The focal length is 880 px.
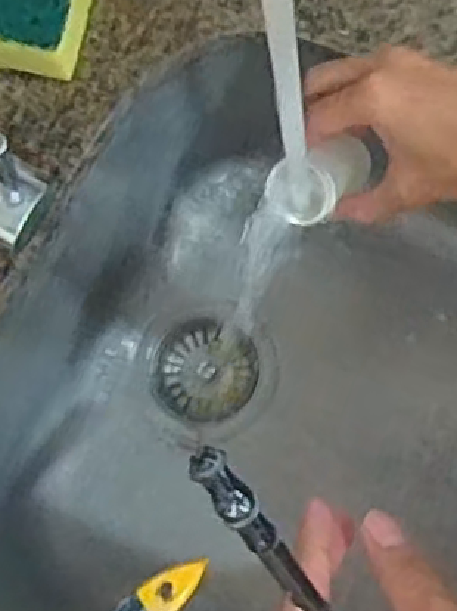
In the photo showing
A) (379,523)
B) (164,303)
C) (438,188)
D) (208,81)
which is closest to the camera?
(379,523)

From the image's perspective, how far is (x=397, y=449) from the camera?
67.3 cm

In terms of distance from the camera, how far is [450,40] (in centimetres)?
52.6

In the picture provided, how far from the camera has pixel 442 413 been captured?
26.48 inches

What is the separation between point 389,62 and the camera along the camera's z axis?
0.448 m

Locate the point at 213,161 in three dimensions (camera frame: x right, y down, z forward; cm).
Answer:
(-1.2, -11.8, 72.5)

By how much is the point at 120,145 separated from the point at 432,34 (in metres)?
0.232

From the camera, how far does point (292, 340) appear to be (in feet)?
2.364

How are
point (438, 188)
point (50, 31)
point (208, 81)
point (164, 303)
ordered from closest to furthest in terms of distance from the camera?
point (438, 188) → point (50, 31) → point (208, 81) → point (164, 303)

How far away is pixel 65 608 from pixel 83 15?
15.04 inches

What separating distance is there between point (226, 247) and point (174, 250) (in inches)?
1.72

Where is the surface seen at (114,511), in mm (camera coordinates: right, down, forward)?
(-84, 153, 669)

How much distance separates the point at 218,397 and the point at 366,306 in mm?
142

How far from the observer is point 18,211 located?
17.49 inches

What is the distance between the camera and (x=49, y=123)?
1.766 ft

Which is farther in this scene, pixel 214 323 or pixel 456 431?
pixel 214 323

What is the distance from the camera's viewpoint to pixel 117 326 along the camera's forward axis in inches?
28.44

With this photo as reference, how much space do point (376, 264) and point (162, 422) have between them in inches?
8.48

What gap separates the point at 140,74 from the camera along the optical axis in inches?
21.37

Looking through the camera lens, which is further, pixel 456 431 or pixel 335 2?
pixel 456 431

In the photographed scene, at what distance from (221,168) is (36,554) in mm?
327

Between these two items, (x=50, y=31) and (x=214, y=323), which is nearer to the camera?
(x=50, y=31)

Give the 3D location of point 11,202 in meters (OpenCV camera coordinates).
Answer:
(-0.104, -0.050, 0.438)
